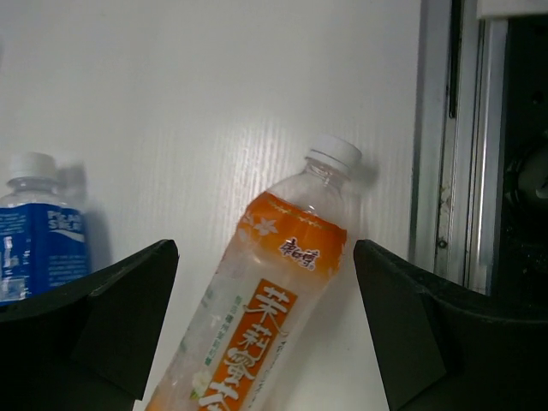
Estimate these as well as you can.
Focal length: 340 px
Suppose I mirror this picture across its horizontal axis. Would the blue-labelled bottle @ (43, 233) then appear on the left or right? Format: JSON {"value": "left"}
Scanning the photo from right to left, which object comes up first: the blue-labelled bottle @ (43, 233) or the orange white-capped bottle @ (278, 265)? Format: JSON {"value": "the orange white-capped bottle"}
